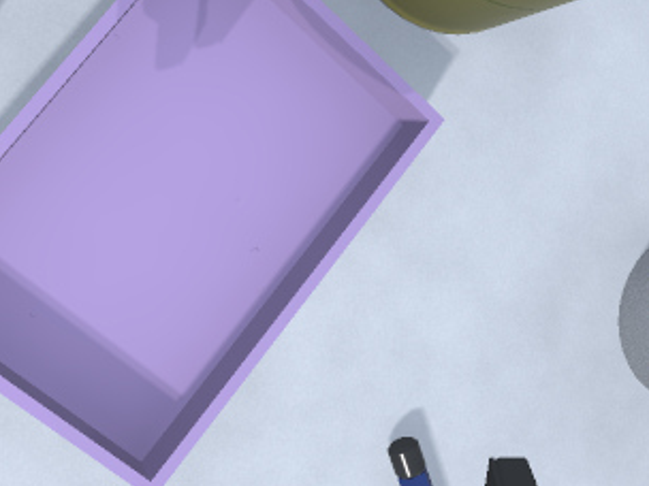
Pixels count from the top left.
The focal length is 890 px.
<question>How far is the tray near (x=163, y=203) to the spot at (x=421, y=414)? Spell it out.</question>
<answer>Ten centimetres</answer>
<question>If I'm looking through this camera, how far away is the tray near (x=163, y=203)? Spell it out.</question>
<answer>Twenty-two centimetres</answer>
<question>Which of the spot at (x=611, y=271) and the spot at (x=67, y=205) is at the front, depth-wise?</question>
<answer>The spot at (x=67, y=205)</answer>
